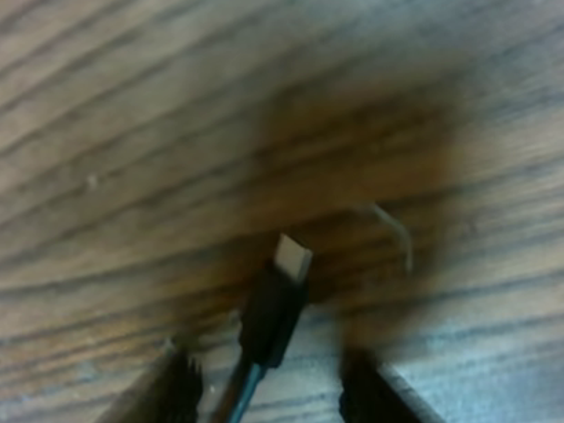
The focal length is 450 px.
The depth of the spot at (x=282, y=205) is 9.4 centimetres.
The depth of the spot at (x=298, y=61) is 8.6 centimetres.
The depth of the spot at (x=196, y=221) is 9.7 centimetres.
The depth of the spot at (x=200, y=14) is 8.6 centimetres.
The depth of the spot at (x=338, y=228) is 9.4 centimetres.
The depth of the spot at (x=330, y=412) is 10.6 centimetres.
